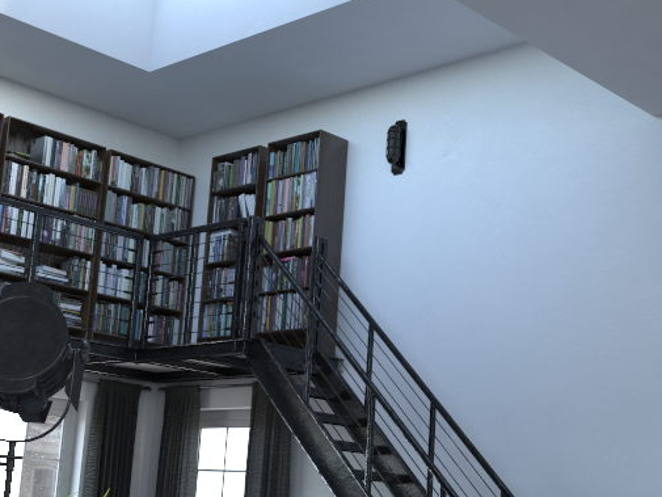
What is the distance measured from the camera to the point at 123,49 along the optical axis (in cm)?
838

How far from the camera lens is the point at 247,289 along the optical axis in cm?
758

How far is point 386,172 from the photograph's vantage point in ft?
27.0

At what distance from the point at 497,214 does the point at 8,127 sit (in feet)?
11.9

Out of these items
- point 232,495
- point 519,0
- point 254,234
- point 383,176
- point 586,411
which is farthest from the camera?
point 232,495

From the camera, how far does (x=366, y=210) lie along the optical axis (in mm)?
8289

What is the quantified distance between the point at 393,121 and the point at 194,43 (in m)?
1.50

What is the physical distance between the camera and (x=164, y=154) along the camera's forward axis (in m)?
9.88

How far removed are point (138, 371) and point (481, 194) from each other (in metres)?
3.37

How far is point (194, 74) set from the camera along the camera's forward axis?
851 cm

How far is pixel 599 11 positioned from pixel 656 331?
1.95m

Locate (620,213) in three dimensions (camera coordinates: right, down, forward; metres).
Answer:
(1.70, -0.21, 6.83)

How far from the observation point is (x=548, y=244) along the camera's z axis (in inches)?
281

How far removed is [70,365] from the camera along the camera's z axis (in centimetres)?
381

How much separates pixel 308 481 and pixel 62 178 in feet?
9.64

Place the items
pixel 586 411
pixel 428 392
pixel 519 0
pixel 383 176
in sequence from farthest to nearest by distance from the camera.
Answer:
1. pixel 383 176
2. pixel 428 392
3. pixel 586 411
4. pixel 519 0

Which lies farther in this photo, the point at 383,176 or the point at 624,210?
the point at 383,176

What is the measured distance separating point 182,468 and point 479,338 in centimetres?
282

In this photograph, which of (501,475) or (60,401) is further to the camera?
(60,401)

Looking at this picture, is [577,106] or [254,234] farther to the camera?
[254,234]

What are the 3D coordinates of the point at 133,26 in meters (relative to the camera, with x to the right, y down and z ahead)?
(-1.43, -1.60, 8.46)

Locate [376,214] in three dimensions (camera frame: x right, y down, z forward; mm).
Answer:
(324, -239, 8209)

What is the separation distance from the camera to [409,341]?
7746 mm
